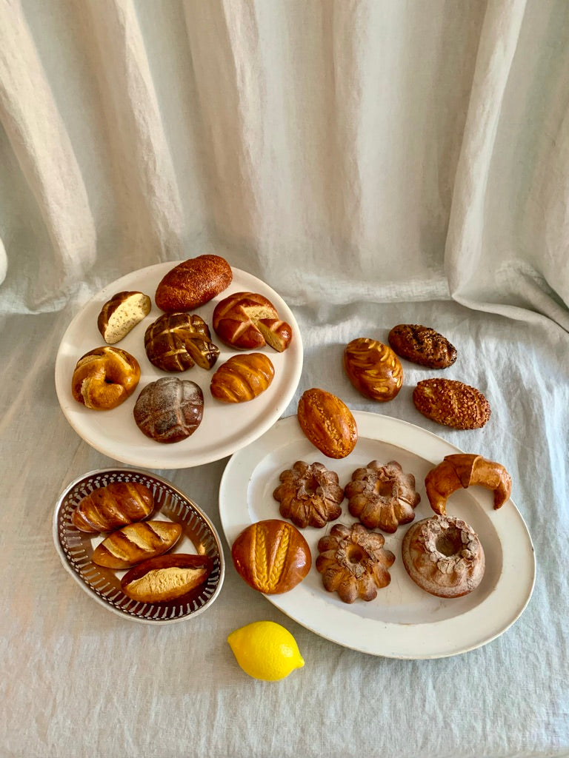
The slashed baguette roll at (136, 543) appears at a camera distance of 87.6 cm.
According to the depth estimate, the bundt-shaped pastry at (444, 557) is 87.5 cm from the camera.
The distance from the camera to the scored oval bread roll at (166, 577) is 85.6 cm.
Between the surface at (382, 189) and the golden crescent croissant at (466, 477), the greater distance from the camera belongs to the surface at (382, 189).
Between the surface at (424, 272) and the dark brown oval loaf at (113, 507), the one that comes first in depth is the dark brown oval loaf at (113, 507).
